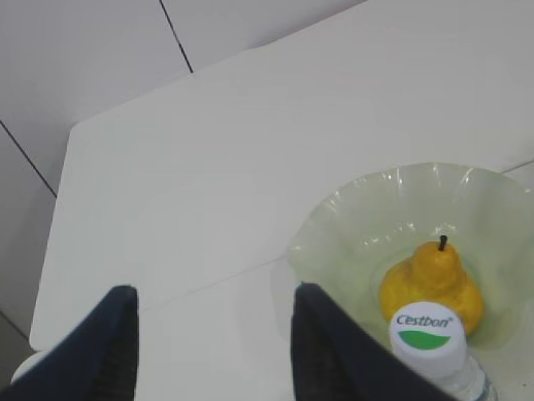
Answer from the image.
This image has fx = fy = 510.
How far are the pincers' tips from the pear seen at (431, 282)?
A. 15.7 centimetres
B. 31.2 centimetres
B
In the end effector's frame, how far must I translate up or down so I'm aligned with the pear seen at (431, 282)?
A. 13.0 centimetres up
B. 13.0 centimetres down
B
